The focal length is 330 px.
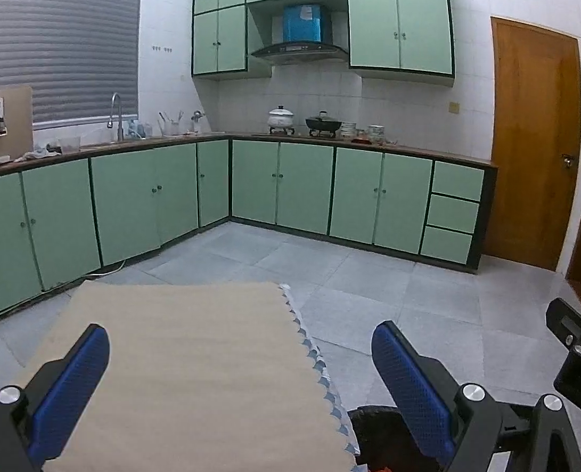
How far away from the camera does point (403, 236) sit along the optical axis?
228.2cm

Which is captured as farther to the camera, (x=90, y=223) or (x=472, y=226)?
(x=472, y=226)

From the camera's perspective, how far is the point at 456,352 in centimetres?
132.8

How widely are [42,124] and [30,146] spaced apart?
0.394m

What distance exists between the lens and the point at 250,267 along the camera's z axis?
6.813 ft

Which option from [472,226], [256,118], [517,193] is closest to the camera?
[472,226]

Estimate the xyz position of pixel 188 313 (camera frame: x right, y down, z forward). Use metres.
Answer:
(-0.224, 0.175, 0.687)

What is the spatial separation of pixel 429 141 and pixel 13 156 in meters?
2.935

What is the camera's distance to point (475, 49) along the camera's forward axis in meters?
2.041

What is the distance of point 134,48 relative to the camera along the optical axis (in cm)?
208.6

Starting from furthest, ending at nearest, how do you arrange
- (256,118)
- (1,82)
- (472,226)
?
(256,118) → (472,226) → (1,82)

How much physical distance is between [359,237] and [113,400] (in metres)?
2.191

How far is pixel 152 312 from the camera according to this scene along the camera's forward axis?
2.207 ft

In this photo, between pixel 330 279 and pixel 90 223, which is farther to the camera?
pixel 330 279

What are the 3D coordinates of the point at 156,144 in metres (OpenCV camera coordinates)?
(-0.868, -0.608, 1.960)

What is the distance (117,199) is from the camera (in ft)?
5.793

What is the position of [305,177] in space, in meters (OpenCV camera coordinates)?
(0.120, -0.450, 2.487)

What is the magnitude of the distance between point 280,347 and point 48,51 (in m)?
2.274

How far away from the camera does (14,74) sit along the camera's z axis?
50.41 inches

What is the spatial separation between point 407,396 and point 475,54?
291.6 cm

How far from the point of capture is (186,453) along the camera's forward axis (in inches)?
14.21

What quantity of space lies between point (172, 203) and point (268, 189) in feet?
2.672

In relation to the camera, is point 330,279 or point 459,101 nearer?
point 330,279
